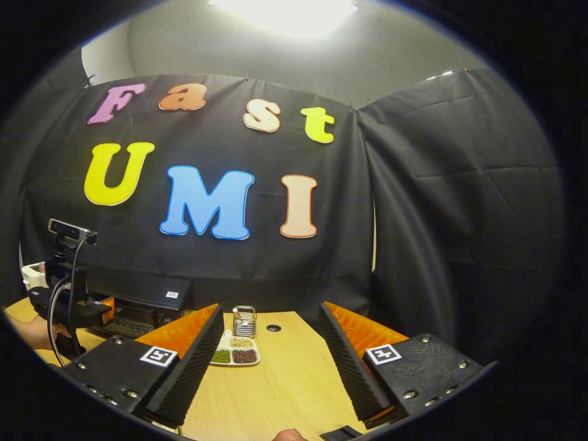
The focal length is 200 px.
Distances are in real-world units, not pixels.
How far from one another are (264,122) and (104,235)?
91.2 centimetres

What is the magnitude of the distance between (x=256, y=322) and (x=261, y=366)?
0.886ft

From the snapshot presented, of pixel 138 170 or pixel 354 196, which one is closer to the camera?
pixel 138 170

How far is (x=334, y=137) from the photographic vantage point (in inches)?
38.45

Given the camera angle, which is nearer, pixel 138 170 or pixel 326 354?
pixel 326 354

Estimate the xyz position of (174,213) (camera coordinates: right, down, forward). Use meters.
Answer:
(-0.427, -0.031, 0.614)

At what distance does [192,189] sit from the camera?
2.130 feet

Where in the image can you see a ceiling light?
(283, 9)

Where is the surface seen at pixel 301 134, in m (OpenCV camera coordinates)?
(0.046, -0.485, 0.894)

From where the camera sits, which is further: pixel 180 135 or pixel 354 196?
pixel 354 196

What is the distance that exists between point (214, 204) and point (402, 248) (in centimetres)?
80.6

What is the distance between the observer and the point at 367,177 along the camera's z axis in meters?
0.955

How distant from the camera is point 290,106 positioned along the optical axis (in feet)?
3.005

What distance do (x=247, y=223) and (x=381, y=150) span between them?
2.635 feet

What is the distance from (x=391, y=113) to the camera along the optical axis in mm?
857

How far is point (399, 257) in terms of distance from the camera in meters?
0.771

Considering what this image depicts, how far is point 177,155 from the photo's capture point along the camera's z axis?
643 mm

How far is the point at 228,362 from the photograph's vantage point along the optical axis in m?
0.350
